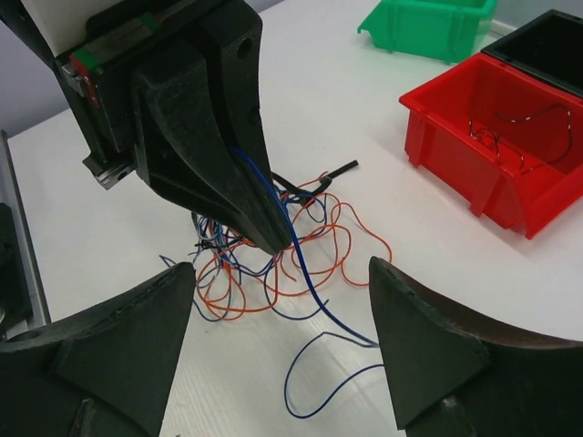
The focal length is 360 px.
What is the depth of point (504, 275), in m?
0.33
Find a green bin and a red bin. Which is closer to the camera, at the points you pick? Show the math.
Green bin: pixel (440, 29), depth ≈ 48.6 cm
Red bin: pixel (496, 132), depth ≈ 42.1 cm
Depths: 42.1 < 48.6
Answer: red bin
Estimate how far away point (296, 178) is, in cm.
43.8
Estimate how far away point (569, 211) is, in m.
0.36
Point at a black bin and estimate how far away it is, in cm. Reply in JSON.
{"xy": [543, 49], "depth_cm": 44.2}
